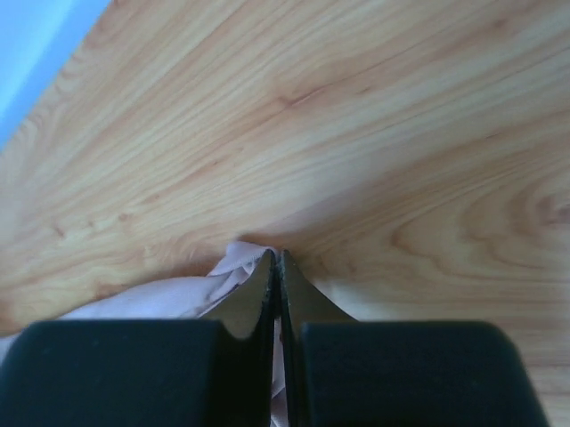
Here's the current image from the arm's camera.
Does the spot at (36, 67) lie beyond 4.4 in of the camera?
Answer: yes
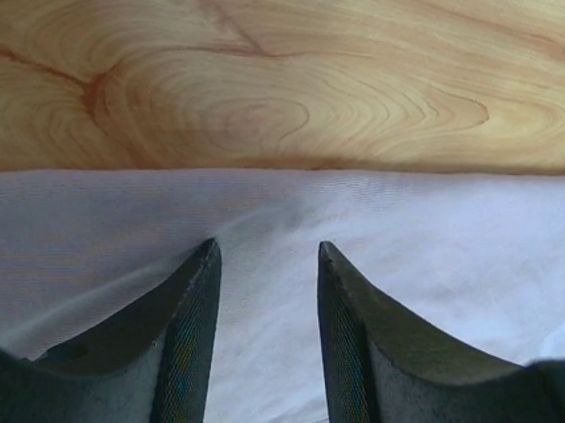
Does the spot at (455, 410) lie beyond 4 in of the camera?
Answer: no
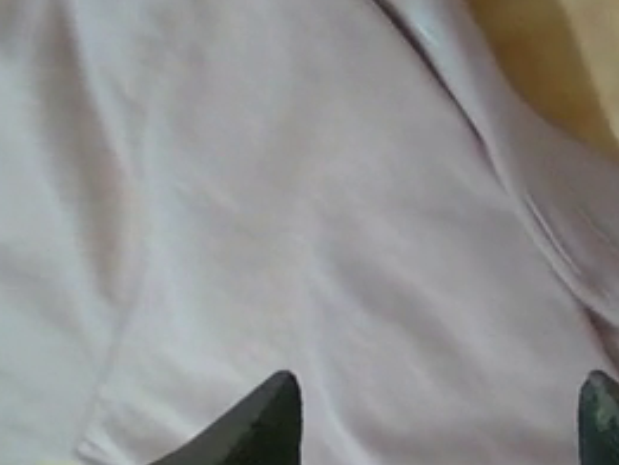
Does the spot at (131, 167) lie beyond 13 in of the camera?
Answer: no
